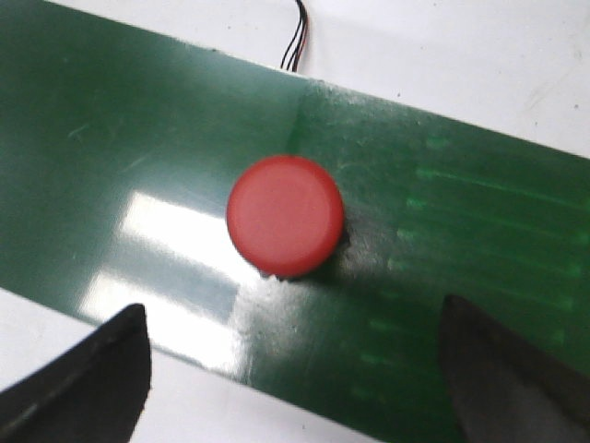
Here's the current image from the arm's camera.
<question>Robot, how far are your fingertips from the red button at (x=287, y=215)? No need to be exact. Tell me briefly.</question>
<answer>Measured from the fingertips, the red button at (x=287, y=215) is 4 cm away.</answer>
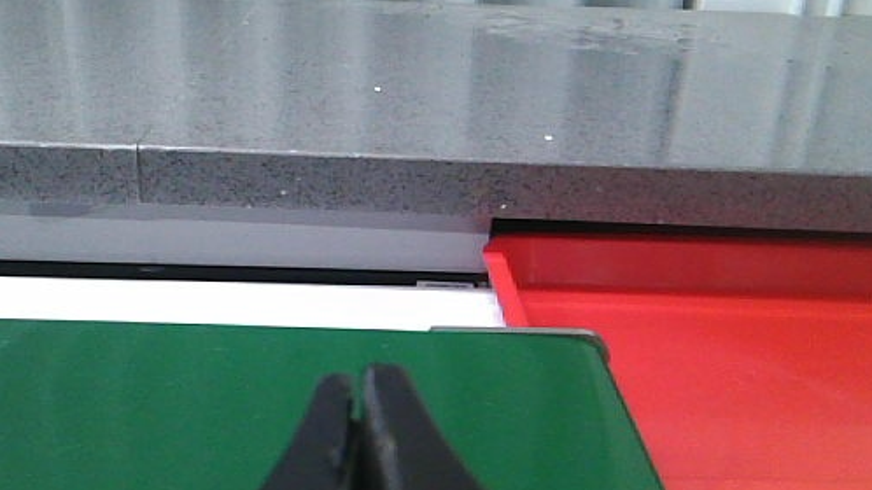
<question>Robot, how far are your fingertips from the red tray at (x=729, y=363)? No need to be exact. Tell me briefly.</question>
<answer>Measured from the fingertips, the red tray at (x=729, y=363) is 43 cm away.</answer>
